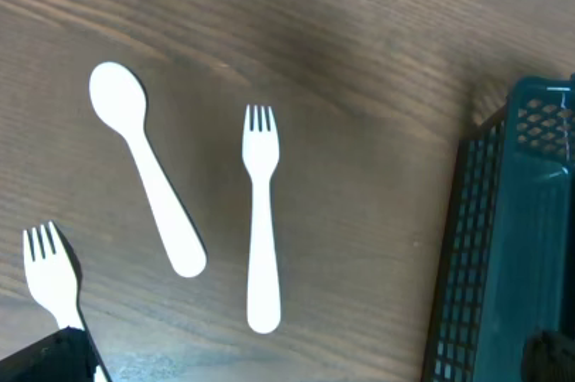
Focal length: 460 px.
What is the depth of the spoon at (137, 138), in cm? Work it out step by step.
True span ≈ 16.0 cm
Opposite edges: (101, 63), (202, 269)
Span in the image = √((202 − 101)² + (269 − 63)²) = 229 px
Depth = focal length × true span / span in the image = 460 × 16.0 / 229 = 32.1 cm
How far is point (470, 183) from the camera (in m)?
0.322
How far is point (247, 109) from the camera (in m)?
0.334
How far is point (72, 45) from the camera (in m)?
0.319
